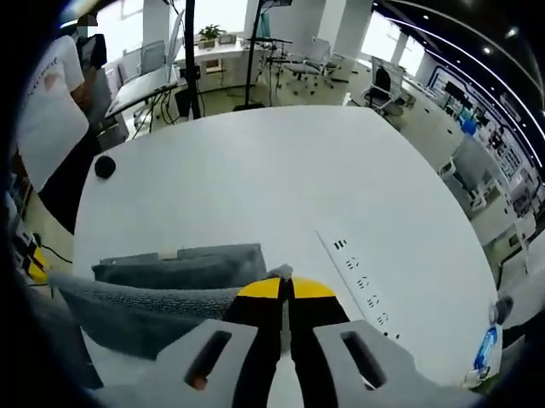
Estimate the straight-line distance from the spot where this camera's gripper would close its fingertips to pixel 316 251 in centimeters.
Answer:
17.9

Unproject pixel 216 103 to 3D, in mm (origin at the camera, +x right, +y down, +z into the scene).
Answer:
(-846, -1248, 2023)

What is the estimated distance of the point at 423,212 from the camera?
15.12 inches

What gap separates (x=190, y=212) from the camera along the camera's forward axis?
0.304 m

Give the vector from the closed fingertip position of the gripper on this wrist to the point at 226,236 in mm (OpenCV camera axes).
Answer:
(-103, 11, 162)

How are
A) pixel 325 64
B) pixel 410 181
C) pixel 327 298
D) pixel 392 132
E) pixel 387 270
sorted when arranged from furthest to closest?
pixel 325 64 > pixel 392 132 > pixel 410 181 > pixel 387 270 > pixel 327 298

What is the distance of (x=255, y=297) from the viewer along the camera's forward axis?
0.270 ft

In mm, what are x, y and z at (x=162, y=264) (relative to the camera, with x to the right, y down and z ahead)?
(-196, 111, 233)

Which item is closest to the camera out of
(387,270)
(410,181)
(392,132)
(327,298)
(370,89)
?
(327,298)

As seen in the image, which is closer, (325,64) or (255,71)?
(255,71)

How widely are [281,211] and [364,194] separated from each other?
0.204 m

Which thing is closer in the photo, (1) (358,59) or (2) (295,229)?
(2) (295,229)

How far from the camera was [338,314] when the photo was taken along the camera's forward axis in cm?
6.6

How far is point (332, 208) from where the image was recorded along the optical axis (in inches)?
13.89

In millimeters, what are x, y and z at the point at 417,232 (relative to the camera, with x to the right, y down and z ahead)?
(340, 87, 345)

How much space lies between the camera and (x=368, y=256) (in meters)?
0.299

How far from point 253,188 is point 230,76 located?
2762 millimetres

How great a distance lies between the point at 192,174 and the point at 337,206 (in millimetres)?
318

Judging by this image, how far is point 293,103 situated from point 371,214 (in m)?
2.269

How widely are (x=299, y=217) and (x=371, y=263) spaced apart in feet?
0.548

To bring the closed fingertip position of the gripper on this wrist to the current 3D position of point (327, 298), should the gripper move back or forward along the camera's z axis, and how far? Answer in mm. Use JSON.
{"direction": "back", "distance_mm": 48}

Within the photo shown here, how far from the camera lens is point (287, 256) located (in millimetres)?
285

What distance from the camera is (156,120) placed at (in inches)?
69.01

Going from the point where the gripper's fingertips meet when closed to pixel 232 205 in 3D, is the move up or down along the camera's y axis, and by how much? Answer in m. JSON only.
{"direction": "up", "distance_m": 0.041}

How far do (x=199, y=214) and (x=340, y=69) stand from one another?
4081 millimetres

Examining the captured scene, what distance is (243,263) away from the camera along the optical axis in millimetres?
259

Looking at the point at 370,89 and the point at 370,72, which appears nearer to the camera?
the point at 370,89
